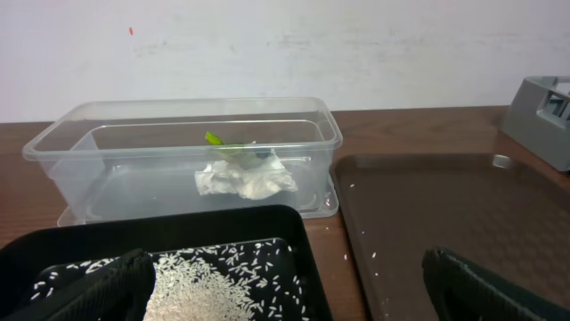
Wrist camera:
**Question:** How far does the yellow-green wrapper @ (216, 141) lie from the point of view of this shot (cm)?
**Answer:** 30.6

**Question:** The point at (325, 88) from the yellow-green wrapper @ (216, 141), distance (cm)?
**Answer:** 35.7

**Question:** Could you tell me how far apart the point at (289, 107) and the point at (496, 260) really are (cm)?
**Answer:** 29.6

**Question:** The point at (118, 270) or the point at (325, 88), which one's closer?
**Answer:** point at (118, 270)

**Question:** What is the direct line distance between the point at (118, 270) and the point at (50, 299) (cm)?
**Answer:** 1.7

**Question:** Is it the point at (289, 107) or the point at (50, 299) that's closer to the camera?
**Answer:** point at (50, 299)

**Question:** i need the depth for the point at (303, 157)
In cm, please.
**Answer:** 30.5

